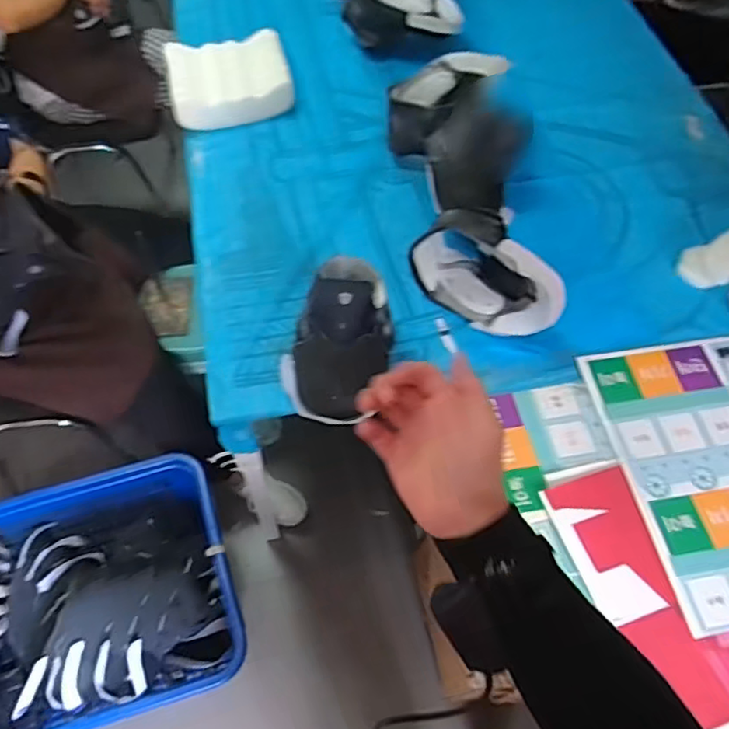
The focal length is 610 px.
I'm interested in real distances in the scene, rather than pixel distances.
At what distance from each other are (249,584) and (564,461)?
1.011 metres

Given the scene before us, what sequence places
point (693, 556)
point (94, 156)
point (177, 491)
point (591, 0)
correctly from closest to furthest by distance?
1. point (693, 556)
2. point (177, 491)
3. point (591, 0)
4. point (94, 156)

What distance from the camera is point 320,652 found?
5.250ft

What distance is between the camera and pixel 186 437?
1484 mm

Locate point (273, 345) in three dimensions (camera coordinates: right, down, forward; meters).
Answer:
(-0.164, -0.033, 1.088)

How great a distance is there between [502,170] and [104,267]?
2.919ft

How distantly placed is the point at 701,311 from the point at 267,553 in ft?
3.978

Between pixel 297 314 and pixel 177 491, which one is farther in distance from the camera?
pixel 177 491

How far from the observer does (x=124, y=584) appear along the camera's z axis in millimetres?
1154

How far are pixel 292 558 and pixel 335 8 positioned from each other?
1.498 meters

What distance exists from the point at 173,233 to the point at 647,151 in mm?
1158

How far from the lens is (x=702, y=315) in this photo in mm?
1267

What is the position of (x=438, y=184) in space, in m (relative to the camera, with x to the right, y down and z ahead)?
(0.146, -0.358, 1.258)

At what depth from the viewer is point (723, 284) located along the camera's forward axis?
4.030 feet

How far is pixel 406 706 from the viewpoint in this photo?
1521 mm

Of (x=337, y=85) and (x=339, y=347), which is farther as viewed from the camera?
(x=337, y=85)

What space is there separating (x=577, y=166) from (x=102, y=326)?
113.9 cm

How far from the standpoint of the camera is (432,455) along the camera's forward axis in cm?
48.1

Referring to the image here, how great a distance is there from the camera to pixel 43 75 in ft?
6.018

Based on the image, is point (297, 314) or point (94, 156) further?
point (94, 156)

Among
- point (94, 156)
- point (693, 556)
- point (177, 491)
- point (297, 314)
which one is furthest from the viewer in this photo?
point (94, 156)

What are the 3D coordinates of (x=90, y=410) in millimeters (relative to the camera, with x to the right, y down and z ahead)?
(-664, 112, 1430)

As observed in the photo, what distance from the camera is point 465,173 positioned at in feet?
4.143
